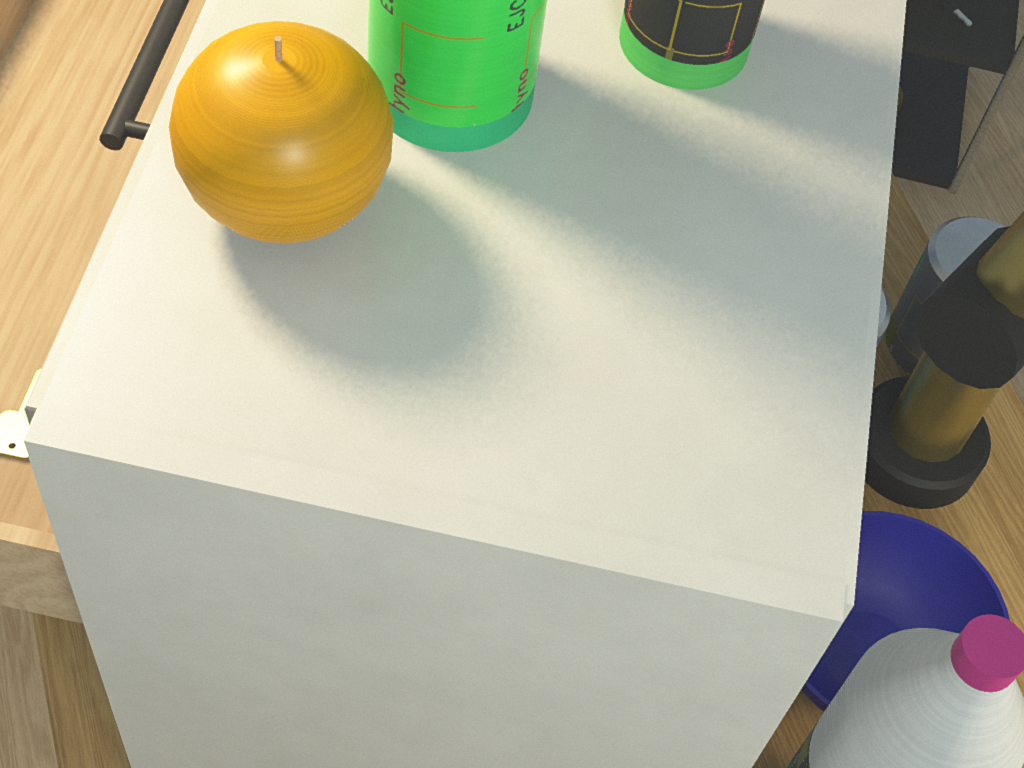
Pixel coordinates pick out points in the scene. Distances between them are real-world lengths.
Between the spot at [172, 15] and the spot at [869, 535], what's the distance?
55.4 cm

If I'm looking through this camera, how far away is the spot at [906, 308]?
111.5 cm

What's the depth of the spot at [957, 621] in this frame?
101.6 cm

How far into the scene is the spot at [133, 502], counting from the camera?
57.3 cm

